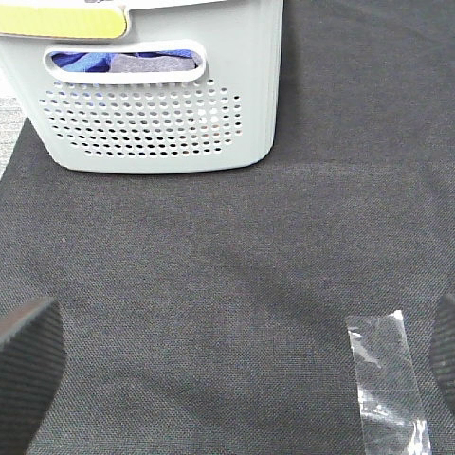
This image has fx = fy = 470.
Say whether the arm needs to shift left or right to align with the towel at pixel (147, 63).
left
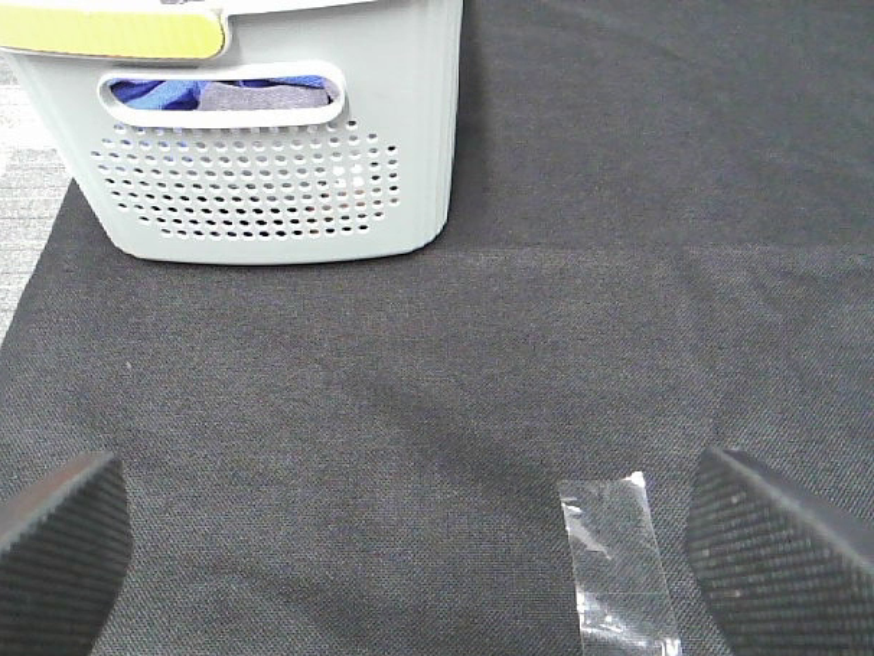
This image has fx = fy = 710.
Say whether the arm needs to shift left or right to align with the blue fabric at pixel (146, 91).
left
